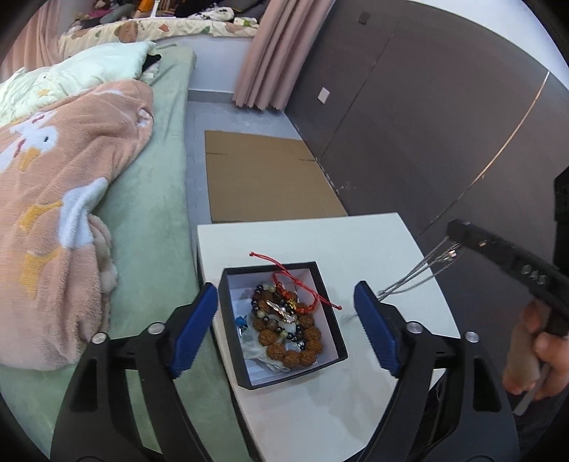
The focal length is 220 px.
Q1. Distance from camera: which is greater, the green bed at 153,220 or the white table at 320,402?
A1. The green bed.

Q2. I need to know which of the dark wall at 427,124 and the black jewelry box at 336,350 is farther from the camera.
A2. The dark wall.

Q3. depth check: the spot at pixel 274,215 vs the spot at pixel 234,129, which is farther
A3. The spot at pixel 234,129.

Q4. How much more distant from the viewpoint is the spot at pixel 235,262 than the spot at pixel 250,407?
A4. 0.104 metres.

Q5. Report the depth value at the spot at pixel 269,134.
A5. 1.385 metres.

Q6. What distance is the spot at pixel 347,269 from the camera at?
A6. 0.335 metres.

